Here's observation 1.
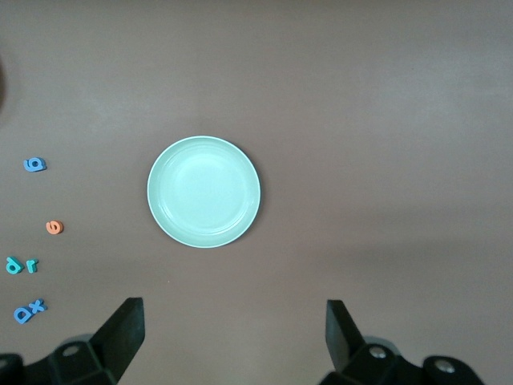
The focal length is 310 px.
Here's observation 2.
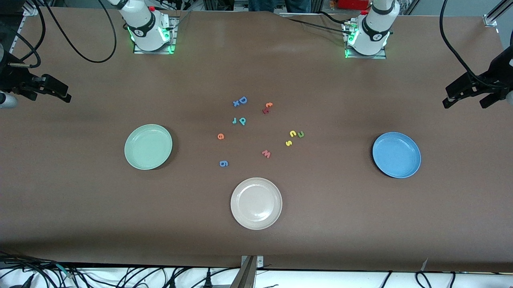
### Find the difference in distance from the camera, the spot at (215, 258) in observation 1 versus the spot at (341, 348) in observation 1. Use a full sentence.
The spot at (215, 258) in observation 1 is more remote from the camera than the spot at (341, 348) in observation 1 by 18.3 inches.

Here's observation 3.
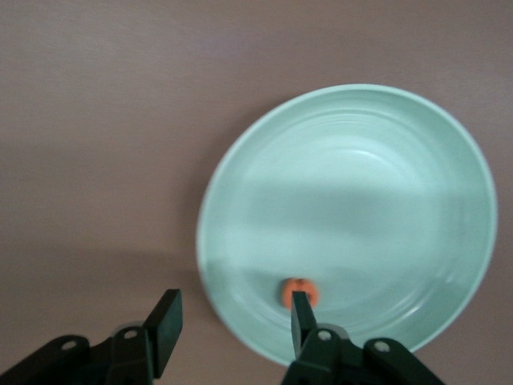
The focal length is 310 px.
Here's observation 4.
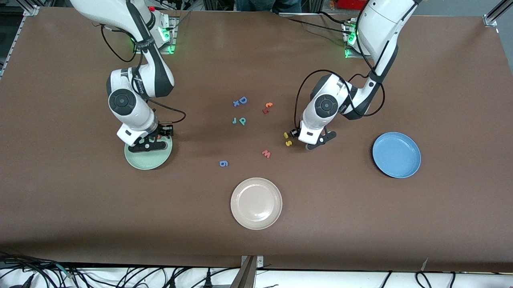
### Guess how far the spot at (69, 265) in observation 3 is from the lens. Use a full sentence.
From where the picture was taken, the spot at (69, 265) in observation 3 is about 8.7 inches away.

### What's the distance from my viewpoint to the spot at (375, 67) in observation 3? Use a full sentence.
In camera coordinates, the spot at (375, 67) in observation 3 has a depth of 8.1 inches.

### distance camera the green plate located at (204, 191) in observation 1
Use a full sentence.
The distance between the lens and the green plate located at (204, 191) in observation 1 is 22.2 inches.

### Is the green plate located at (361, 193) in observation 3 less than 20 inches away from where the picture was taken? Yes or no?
Yes.

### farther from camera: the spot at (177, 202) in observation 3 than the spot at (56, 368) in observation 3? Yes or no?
Yes.

